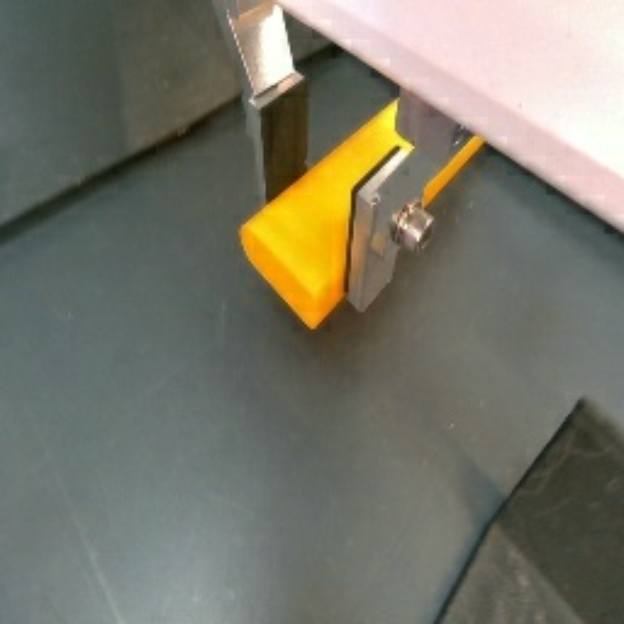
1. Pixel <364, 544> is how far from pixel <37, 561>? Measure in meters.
~0.104 m.
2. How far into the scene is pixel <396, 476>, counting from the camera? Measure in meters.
~0.137 m.
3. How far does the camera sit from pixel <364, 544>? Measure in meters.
~0.126 m.
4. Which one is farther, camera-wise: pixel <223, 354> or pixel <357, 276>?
Pixel <223, 354>.
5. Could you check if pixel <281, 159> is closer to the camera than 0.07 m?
No.
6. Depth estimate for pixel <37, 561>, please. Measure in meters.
~0.119 m.
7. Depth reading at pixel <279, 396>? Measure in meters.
~0.149 m.
